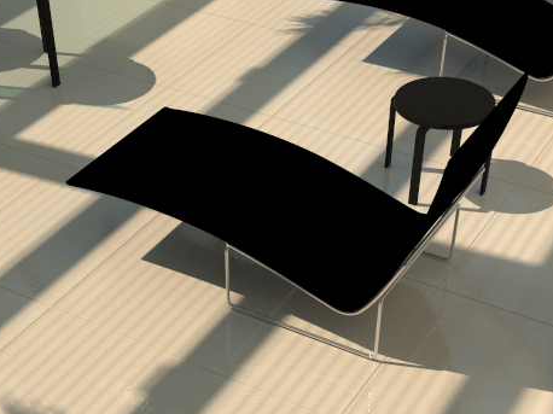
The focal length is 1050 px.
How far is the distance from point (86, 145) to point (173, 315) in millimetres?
1809

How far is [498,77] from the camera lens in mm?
7436

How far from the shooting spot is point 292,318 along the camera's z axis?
5282mm

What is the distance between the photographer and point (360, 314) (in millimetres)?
5311

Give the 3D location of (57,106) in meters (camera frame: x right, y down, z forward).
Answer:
(-1.45, -0.65, 7.11)

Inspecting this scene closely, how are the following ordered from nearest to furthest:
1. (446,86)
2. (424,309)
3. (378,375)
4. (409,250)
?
1. (409,250)
2. (378,375)
3. (424,309)
4. (446,86)

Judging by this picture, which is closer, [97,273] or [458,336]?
[458,336]

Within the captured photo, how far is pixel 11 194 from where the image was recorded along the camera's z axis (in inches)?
245

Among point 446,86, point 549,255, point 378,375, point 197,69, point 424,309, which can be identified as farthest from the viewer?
point 197,69

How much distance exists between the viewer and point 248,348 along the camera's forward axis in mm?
5085

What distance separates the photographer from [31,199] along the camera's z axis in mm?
6177

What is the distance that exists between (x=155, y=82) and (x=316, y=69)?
112 centimetres

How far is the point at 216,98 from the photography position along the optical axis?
283 inches

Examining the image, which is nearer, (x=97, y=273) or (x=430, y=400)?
(x=430, y=400)

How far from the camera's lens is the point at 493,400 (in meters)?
4.80

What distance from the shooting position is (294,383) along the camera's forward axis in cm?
488

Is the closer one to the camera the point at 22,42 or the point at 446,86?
the point at 446,86

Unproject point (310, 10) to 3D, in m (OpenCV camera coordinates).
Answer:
(0.25, -1.45, 8.35)

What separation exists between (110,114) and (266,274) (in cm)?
201

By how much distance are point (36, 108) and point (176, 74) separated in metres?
1.01

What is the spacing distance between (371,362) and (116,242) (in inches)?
65.4

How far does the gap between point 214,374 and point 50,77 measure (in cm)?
328

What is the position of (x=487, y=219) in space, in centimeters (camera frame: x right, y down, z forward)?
(117, 8, 603)
